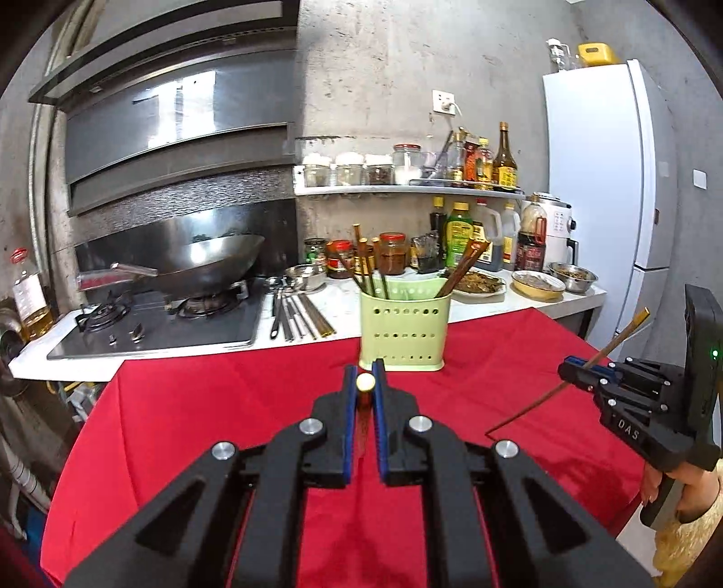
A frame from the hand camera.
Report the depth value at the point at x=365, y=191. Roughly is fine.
Around 73 cm.
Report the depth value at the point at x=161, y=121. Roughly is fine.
Around 55 cm.
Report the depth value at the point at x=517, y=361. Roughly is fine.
Around 45 cm.
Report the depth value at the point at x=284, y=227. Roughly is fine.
Around 85 cm.
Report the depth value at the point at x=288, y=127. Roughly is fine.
Around 68 cm.
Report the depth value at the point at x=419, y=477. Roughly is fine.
Around 6 cm.
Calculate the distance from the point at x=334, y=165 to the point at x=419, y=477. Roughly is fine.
~82 cm
